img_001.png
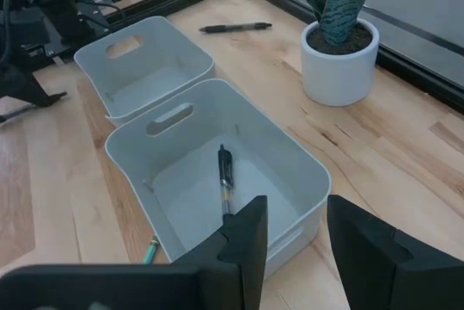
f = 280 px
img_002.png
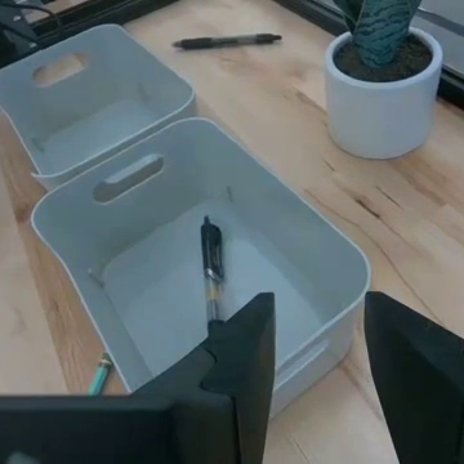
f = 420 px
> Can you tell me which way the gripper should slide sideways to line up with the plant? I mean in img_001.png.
right
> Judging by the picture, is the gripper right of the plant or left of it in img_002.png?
left
